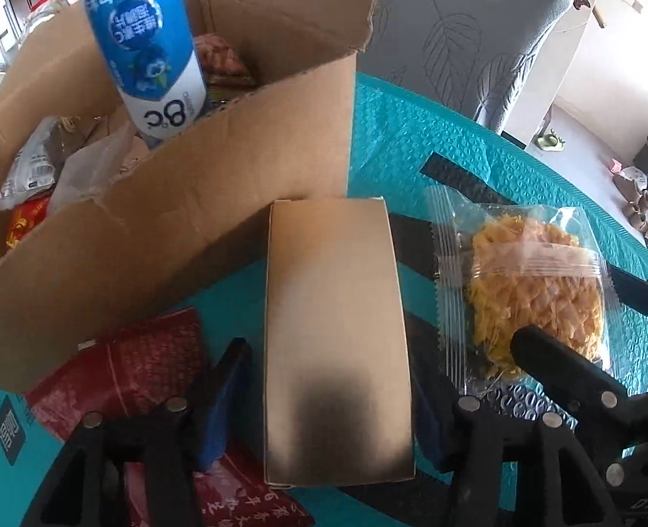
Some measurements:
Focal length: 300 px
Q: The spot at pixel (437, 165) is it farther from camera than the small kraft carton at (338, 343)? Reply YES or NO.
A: YES
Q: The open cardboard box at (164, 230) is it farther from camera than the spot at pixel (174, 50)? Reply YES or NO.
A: YES
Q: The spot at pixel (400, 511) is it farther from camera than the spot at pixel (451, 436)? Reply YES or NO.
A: YES
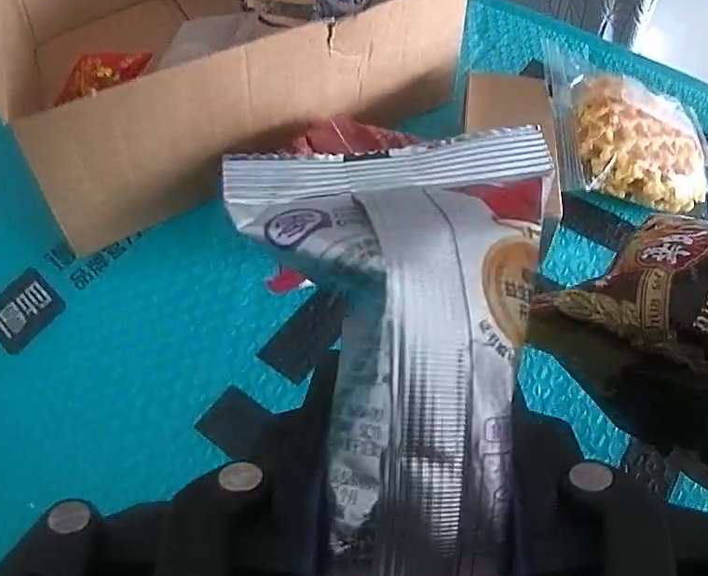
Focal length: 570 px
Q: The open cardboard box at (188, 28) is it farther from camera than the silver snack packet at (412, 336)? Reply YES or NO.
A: YES
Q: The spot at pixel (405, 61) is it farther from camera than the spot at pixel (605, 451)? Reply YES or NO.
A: YES
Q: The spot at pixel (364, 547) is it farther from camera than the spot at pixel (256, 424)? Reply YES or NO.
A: NO
